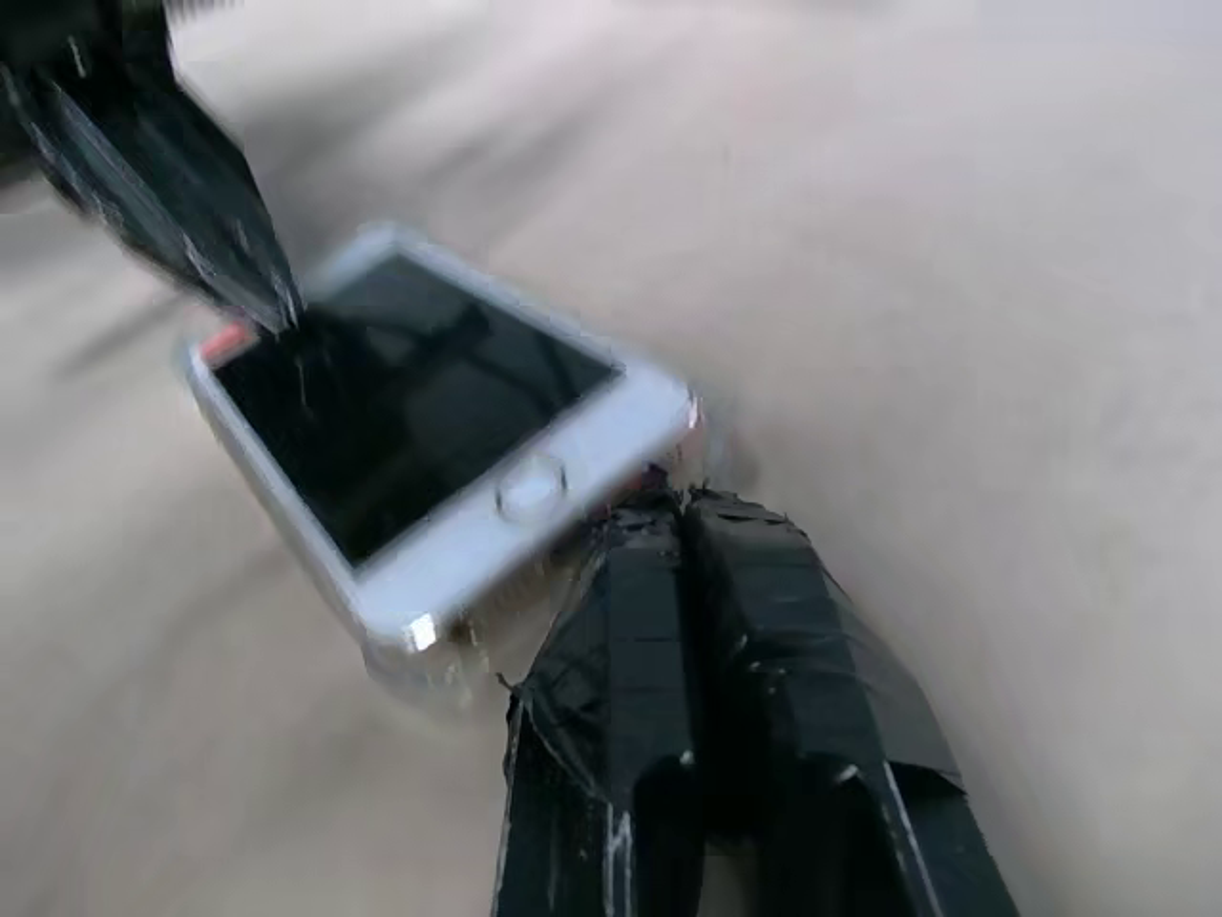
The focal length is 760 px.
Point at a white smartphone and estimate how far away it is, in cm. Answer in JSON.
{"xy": [489, 428], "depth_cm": 11.5}
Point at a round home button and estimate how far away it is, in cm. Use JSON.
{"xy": [531, 488], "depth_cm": 10.4}
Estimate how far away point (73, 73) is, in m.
0.157
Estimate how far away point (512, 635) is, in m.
0.102
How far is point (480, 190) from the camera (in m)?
0.195
